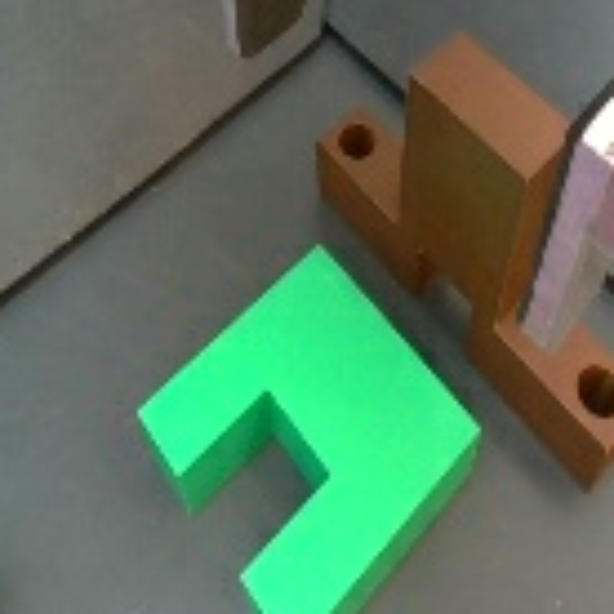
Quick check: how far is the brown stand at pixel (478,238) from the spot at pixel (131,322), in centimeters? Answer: 17.0 cm
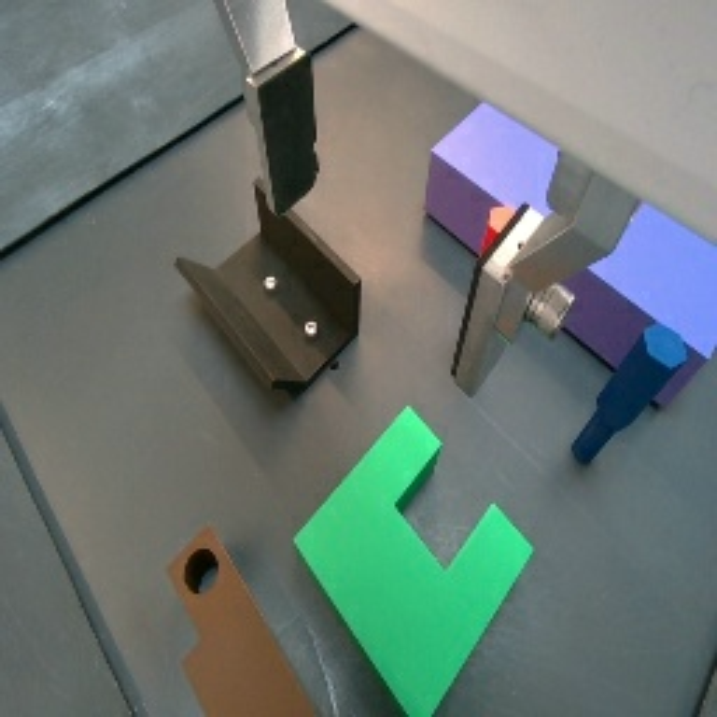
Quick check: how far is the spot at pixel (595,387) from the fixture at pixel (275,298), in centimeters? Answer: 25.7 cm
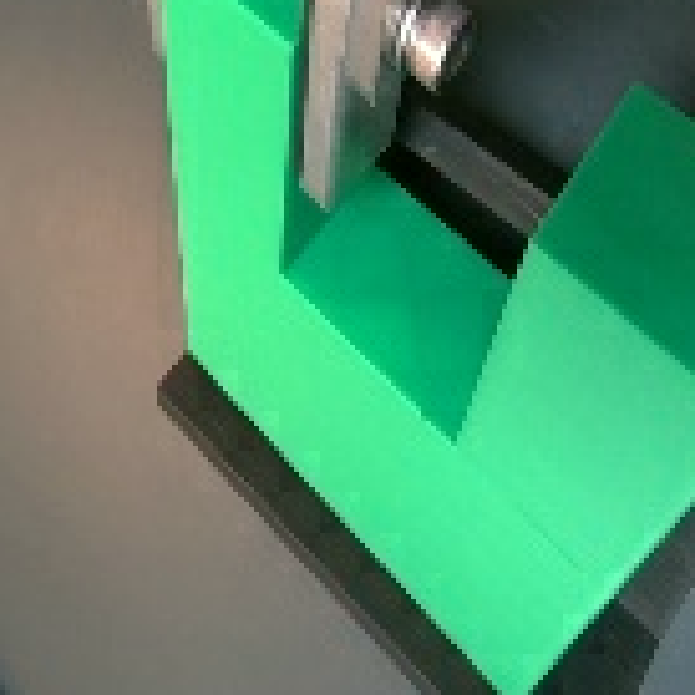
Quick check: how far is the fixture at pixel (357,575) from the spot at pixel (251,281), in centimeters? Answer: 6.3 cm
